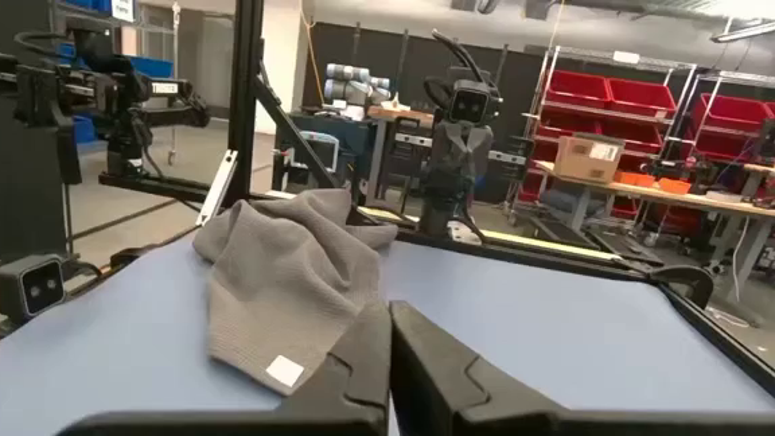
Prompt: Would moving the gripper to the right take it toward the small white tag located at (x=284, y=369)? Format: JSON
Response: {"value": false}

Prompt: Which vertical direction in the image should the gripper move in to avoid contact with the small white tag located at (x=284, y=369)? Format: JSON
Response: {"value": "up"}

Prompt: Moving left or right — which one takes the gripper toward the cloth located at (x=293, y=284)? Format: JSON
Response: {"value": "left"}

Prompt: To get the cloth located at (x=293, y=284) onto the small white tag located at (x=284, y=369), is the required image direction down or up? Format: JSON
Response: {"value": "down"}

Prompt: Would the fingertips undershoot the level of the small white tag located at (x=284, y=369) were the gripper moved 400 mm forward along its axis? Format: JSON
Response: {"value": false}

